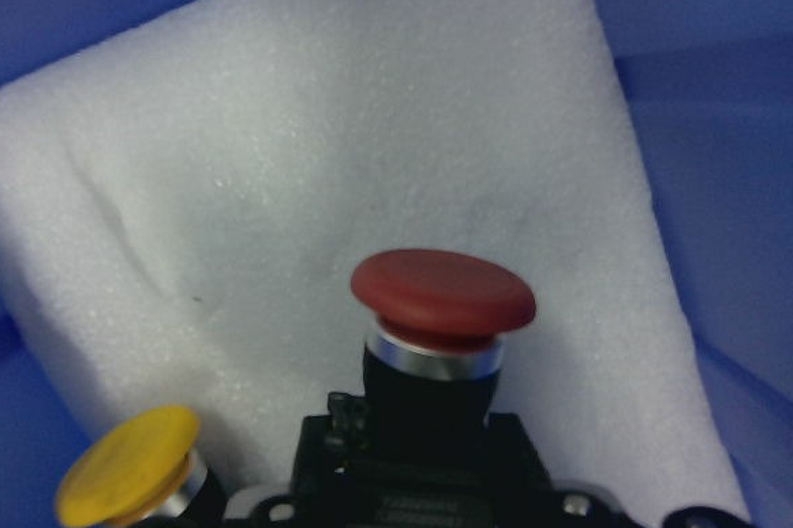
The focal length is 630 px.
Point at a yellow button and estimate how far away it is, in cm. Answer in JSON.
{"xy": [135, 467], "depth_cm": 14.8}
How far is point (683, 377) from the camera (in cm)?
17.8
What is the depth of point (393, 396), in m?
0.136
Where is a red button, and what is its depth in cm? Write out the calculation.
Location: (442, 296)
Edge pixels: (356, 296), (532, 296)
Size in pixels = 532 − 356 = 176 px
Physical size ≈ 3.9 cm
Depth = focal length × physical size ÷ size in pixels = 630 × 3.9 ÷ 176 = 14.0 cm
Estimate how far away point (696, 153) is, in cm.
13.8
